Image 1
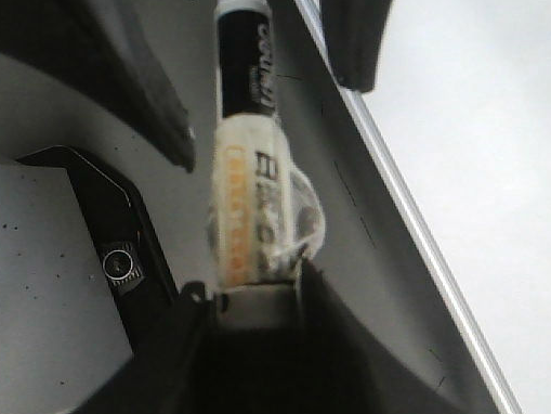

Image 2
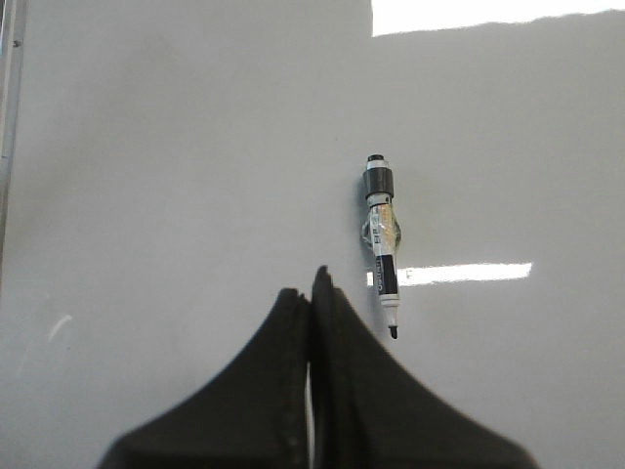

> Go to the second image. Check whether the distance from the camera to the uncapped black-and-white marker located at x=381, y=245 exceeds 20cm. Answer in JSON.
{"estimate": true}
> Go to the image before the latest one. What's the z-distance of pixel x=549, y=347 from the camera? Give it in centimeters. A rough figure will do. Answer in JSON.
{"estimate_cm": 39}
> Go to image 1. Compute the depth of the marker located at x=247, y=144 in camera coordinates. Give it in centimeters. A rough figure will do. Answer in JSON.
{"estimate_cm": 12}
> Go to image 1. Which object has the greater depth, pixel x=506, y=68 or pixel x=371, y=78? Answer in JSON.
{"estimate": "pixel x=506, y=68"}
